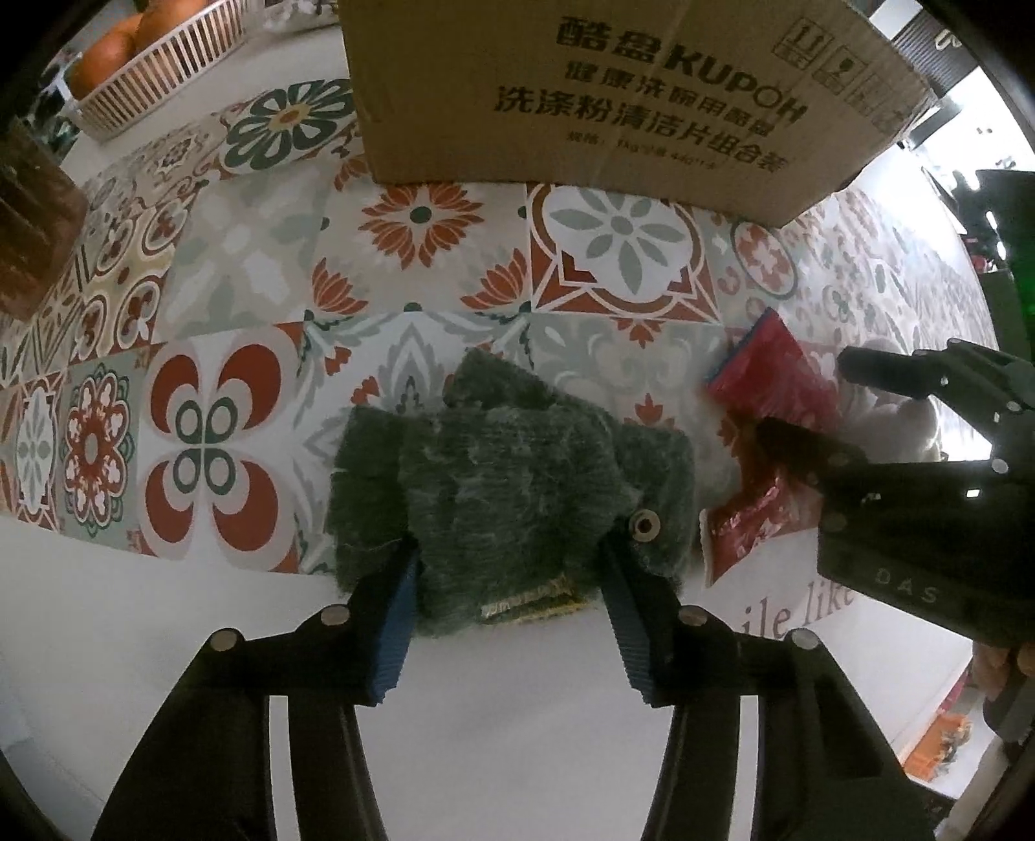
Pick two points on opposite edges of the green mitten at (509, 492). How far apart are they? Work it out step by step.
Real size ≈ 8.2 cm
Edge pixels: (473, 350), (534, 589)
Size in pixels = √((534 − 473)² + (589 − 350)²) = 247 px
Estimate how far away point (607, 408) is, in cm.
15.2
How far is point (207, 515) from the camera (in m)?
0.127
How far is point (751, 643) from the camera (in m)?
0.066
